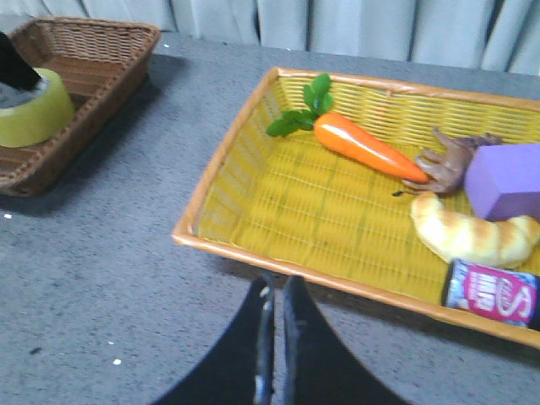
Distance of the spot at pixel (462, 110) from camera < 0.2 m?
No

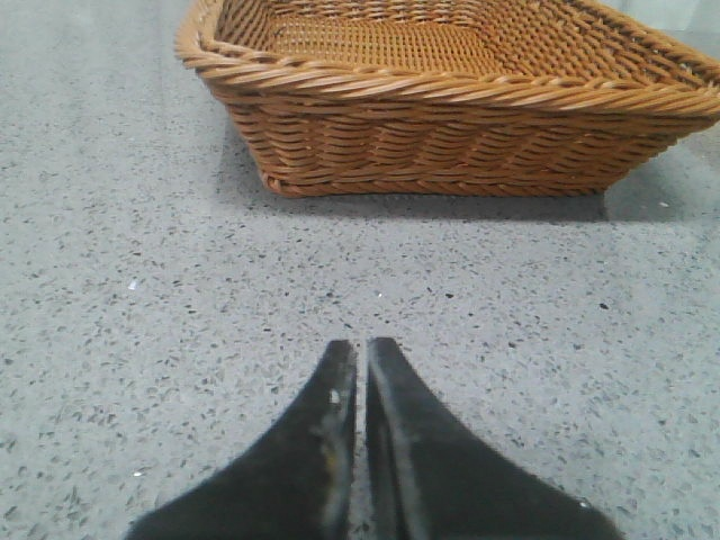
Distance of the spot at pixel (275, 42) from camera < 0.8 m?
Yes

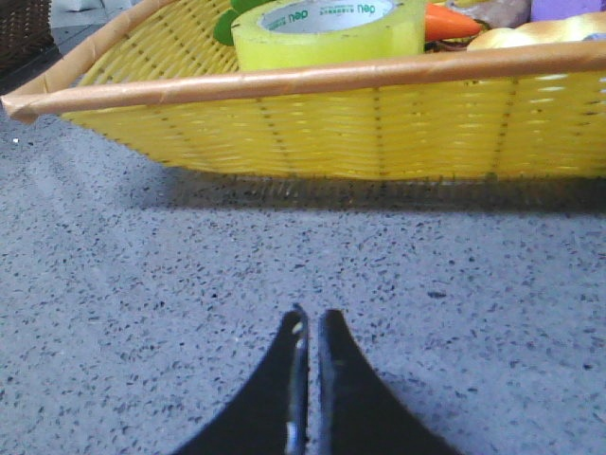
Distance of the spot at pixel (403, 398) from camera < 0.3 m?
Yes

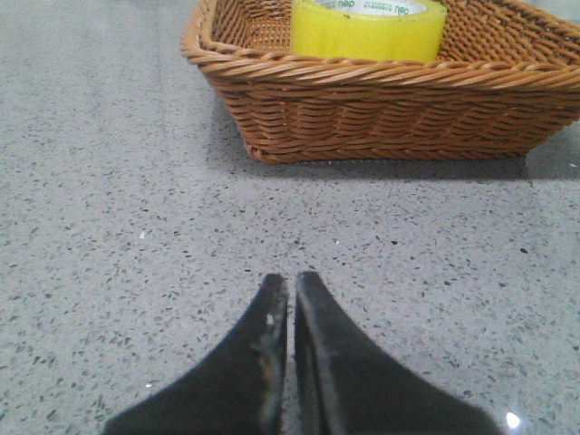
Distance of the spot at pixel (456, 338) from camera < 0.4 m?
Yes

